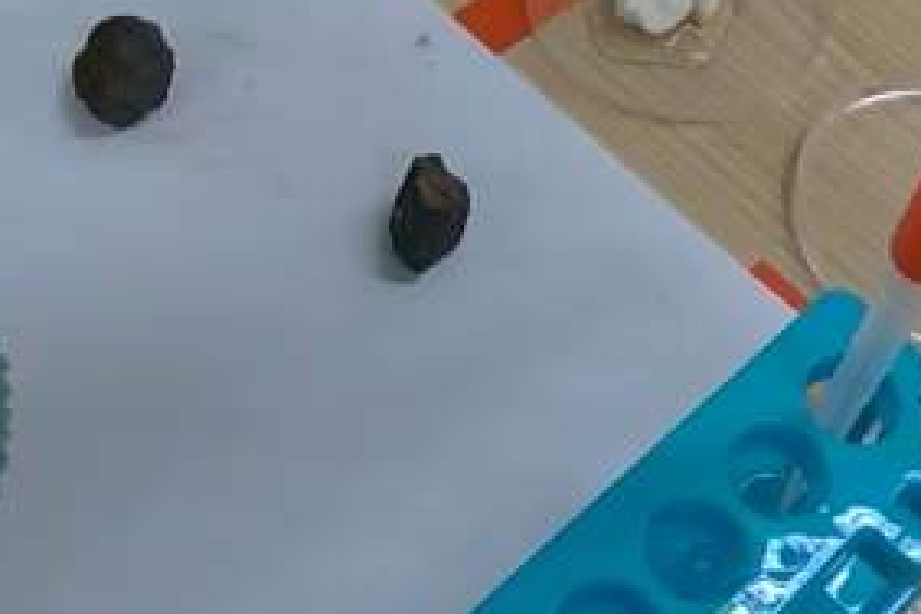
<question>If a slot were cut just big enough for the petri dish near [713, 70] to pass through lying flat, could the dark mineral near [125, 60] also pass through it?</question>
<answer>Yes</answer>
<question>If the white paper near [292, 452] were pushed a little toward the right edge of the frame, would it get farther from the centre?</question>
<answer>No</answer>
